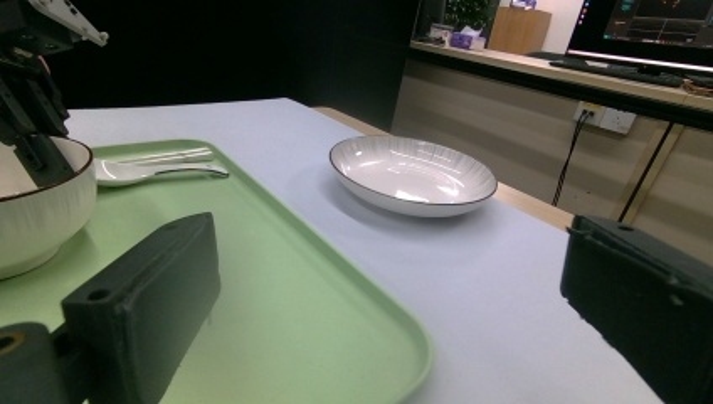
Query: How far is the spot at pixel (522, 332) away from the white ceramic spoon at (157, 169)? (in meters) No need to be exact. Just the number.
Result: 0.36
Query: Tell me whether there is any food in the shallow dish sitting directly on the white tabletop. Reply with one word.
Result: No
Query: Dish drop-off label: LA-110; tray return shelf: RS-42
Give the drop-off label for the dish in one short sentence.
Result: The drop-off label for the dish is LA-110.
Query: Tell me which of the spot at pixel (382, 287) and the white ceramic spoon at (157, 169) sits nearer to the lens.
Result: spot at pixel (382, 287)
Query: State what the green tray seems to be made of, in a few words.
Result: Most likely smooth plastic
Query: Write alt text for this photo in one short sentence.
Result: A robot gripper's view of a white table with a green tray holding a bowl and cutlery, and a shallow white dish beside it.
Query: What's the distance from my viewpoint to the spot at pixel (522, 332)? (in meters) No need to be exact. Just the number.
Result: 0.24
